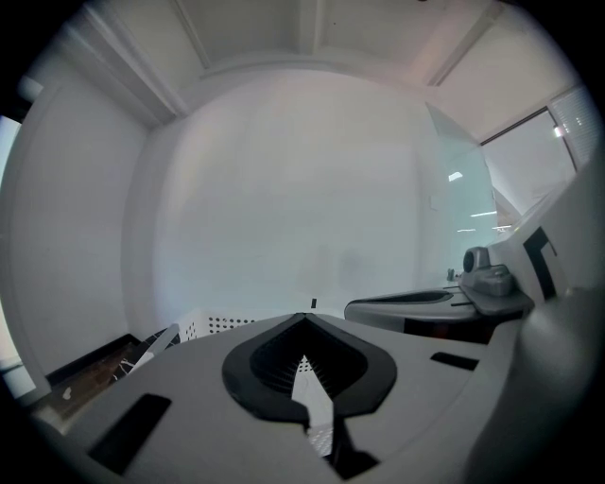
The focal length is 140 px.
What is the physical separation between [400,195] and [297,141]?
674mm

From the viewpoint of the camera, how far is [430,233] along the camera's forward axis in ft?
2.364

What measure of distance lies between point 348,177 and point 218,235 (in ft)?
2.539

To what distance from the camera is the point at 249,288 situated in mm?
715

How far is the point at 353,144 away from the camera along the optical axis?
0.717 metres

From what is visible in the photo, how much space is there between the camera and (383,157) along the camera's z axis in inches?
28.27

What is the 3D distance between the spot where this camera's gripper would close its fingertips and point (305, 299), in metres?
0.651

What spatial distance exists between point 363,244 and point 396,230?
0.733 feet

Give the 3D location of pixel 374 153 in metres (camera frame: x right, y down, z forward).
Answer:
(0.432, -0.539, 0.718)

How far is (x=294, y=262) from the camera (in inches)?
28.15

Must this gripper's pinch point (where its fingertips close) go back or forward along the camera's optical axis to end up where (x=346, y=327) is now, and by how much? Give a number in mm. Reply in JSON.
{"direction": "back", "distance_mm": 27}

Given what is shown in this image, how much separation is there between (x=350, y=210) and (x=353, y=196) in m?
0.081

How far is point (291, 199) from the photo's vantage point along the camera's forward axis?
2.348 ft

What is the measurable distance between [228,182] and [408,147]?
116.4cm

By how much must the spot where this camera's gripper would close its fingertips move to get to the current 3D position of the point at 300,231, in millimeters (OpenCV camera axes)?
(-20, -117, 606)

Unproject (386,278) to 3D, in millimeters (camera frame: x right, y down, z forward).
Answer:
(466, 194, 720)

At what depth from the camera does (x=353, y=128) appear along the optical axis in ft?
2.351

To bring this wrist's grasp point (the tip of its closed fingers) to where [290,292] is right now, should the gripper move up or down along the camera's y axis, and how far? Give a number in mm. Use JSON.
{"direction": "down", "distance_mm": 200}

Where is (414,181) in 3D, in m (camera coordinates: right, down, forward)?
(0.701, -0.387, 0.719)

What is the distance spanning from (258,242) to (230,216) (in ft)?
0.712

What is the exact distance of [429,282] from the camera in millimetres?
721

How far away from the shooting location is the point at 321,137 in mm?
716
